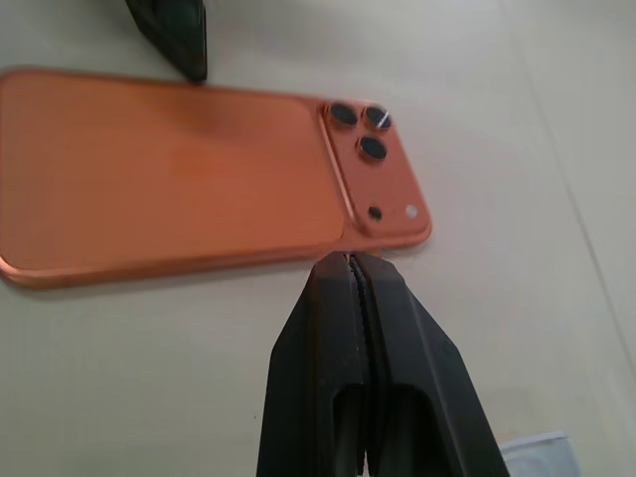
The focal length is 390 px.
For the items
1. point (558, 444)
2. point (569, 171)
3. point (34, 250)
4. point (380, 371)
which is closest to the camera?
point (380, 371)

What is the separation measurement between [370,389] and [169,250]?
0.291 feet

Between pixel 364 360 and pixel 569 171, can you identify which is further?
pixel 569 171

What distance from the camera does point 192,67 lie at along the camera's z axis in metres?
0.156

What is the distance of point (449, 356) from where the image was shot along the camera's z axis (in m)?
0.065

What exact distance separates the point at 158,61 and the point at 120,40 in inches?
0.65

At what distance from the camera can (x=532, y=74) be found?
0.972 ft

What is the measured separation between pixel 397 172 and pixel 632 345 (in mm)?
164

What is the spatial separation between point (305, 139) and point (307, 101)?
22 millimetres

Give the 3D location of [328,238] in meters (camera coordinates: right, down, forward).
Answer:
(0.006, 0.000, 0.154)

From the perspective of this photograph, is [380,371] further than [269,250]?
No

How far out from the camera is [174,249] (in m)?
0.128

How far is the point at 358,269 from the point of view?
0.267ft

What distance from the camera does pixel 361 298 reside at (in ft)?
0.245

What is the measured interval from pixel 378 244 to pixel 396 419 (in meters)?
0.107

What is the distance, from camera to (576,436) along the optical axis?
0.168 metres

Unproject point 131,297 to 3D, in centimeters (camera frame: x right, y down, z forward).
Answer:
(-5.6, 1.9, 12.1)

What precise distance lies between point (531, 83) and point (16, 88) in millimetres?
313

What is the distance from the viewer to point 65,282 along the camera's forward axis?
0.376ft

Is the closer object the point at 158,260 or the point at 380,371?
the point at 380,371

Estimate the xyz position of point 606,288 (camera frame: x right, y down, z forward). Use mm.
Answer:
(169, 29, 223)

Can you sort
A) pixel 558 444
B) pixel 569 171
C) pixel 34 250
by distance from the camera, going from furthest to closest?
pixel 569 171 → pixel 558 444 → pixel 34 250

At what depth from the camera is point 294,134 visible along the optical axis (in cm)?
16.6
